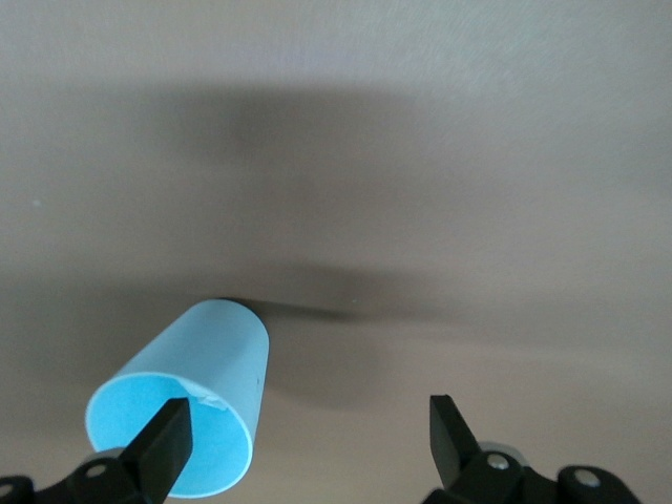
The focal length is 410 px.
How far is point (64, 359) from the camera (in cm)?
27.8
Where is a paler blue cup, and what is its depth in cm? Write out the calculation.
Pixel: (208, 359)
Endpoints: (144, 347), (249, 464)
Size in the image = √((249 - 144)² + (464 - 347)²) = 157 px
Real size ≈ 7.5 cm
Distance from the camera = focal length × real size / size in the image = 410 × 7.5 / 157 = 19.6 cm
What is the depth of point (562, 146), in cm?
20.0
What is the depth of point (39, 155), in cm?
22.3
